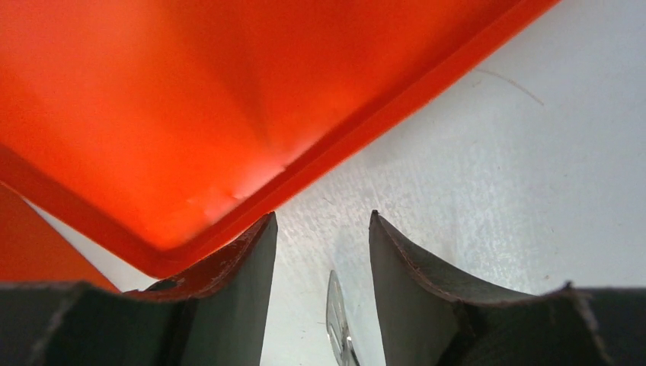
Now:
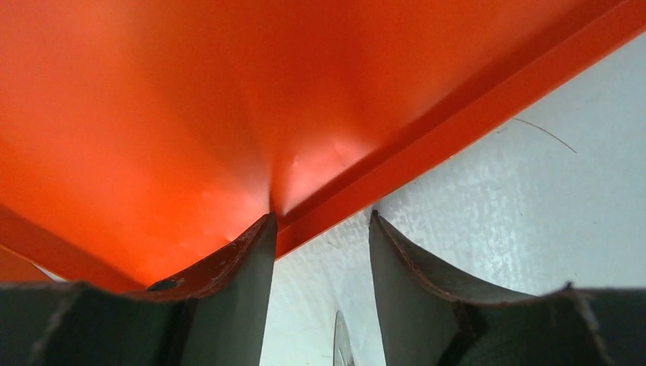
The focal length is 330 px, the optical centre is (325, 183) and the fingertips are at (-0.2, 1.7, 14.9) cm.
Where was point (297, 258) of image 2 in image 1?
[295, 216]
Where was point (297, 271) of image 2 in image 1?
[295, 229]
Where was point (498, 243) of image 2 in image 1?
[479, 198]
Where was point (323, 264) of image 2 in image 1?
[319, 221]
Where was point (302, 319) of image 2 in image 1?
[299, 281]
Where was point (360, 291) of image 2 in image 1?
[354, 250]
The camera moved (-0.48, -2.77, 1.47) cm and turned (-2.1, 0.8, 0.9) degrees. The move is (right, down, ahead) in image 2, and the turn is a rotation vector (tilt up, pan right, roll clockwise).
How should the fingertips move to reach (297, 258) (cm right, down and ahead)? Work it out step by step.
Same point in image 1: (295, 216)
Lens distortion: small
Corrected for the turn = (295, 216) rotated by (2.1, -0.8, -0.9) degrees = (291, 204)
Disparity in y = 204 − 258 = -54 px
Pixels from centre = 204 − 183 = 21 px
Depth = (focal length × move down − pixels from centre × move ahead) ÷ disparity = (330 × (-2.77) − 21 × 1.47) ÷ (-54) = (-914.1 − 30.87) ÷ (-54) = -944.97 ÷ (-54) = 17.5 cm
Right of the camera = (x − centre x) × depth ÷ focal length = (297 − 325) × 17.5 ÷ 330 = -1.5 cm
Down from the camera = (y − centre y) × depth ÷ focal length = (258 − 183) × 17.5 ÷ 330 = 4.0 cm
From the fingertips = (right, down, depth) − fingertips = (-1.5, 4.0, 17.5) − (-0.2, 1.7, 14.9) = (-1.3, 2.3, 2.6) cm
Would the fingertips close on that exact spot? no
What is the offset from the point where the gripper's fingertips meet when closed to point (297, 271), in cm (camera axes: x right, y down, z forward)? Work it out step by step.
Same point in image 1: (295, 229)
Lens distortion: small
Corrected for the turn = (295, 229) rotated by (2.1, -0.8, -0.9) degrees = (291, 217)
Disparity in y = 217 − 271 = -54 px
Pixels from centre = 217 − 183 = 34 px
Depth = (focal length × move down − pixels from centre × move ahead) ÷ disparity = (330 × (-2.77) − 34 × 1.47) ÷ (-54) = (-914.1 − 49.98) ÷ (-54) = -964.08 ÷ (-54) = 17.9 cm
Right of the camera = (x − centre x) × depth ÷ focal length = (297 − 325) × 17.9 ÷ 330 = -1.5 cm
Down from the camera = (y − centre y) × depth ÷ focal length = (271 − 183) × 17.9 ÷ 330 = 4.8 cm
From the fingertips = (right, down, depth) − fingertips = (-1.5, 4.8, 17.9) − (-0.2, 1.7, 14.9) = (-1.3, 3.1, 3.0) cm
Would the fingertips close on that exact spot? no
